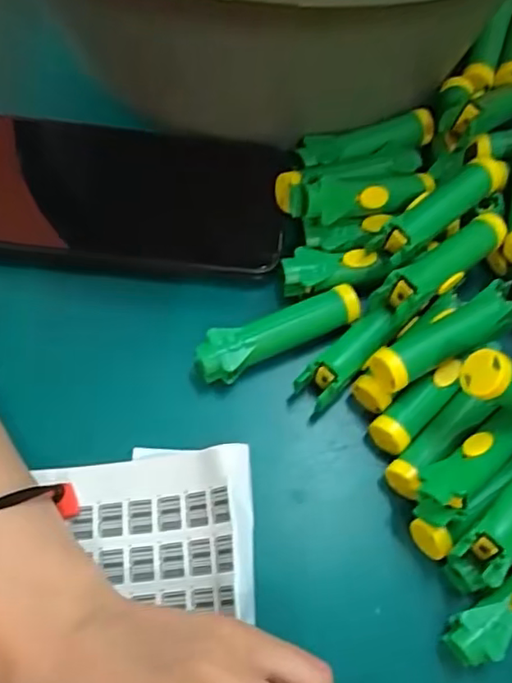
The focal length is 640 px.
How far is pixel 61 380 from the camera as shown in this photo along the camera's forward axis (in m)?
0.362

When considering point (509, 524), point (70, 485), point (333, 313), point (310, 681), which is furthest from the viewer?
point (333, 313)

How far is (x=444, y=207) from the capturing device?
318 millimetres

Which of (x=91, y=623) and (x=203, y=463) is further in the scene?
(x=203, y=463)

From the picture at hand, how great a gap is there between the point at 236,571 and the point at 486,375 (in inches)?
4.98

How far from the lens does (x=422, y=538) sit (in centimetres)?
26.6

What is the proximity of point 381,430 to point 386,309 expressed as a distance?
0.191 feet

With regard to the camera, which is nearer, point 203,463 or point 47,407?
point 203,463

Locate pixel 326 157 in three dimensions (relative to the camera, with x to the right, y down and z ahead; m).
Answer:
(0.036, -0.094, 0.340)

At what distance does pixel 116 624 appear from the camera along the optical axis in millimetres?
224

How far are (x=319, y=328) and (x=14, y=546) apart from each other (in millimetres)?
163

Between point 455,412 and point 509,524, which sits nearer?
point 509,524

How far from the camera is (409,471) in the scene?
0.896ft

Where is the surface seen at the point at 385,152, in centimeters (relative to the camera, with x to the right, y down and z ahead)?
(6.9, -10.0, 35.0)

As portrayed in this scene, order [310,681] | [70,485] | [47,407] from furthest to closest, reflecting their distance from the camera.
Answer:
1. [47,407]
2. [70,485]
3. [310,681]

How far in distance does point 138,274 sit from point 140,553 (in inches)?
5.41

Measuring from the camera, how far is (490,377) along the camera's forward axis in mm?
246

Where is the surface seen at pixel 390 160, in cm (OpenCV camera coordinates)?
(7.1, -9.5, 34.7)

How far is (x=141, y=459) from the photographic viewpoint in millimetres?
286

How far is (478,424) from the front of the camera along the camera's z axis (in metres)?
0.284

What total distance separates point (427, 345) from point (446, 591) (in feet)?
0.366

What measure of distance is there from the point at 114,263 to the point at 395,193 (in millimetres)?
144

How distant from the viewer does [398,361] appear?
27.8 centimetres
